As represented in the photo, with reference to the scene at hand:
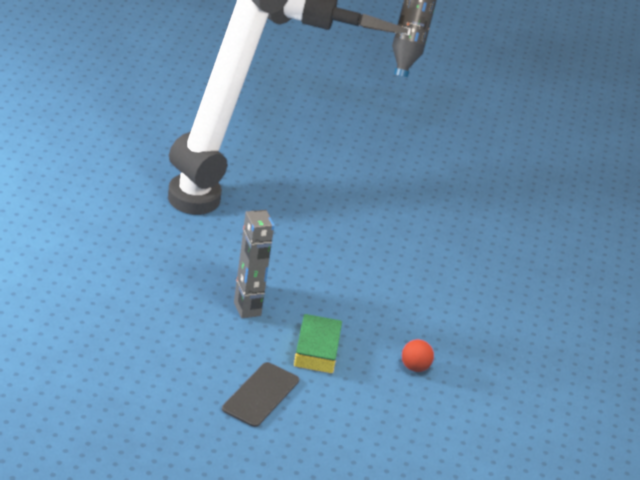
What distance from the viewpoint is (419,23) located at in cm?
313.1

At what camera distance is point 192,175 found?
290.5 cm

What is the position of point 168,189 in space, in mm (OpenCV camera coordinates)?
(-296, -99, 2983)

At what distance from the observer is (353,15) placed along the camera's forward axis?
313.0 centimetres

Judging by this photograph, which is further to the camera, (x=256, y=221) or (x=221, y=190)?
(x=221, y=190)

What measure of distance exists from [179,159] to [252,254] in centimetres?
36.2

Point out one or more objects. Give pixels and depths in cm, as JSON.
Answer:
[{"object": "phone", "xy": [260, 394], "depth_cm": 257.4}, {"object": "box", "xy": [253, 263], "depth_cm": 266.6}]

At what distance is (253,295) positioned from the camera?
8.898 ft

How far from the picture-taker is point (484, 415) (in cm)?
262.0

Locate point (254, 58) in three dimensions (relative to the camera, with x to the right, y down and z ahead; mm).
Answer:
(-149, -412, 3474)

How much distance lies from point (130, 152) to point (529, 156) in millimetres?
859

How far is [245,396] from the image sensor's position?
2.56m

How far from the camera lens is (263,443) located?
249.4cm

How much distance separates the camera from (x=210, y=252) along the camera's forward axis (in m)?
2.88

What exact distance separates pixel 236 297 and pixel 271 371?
189mm

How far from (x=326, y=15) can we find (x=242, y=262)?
68.6 centimetres

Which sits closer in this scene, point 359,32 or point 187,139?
point 187,139
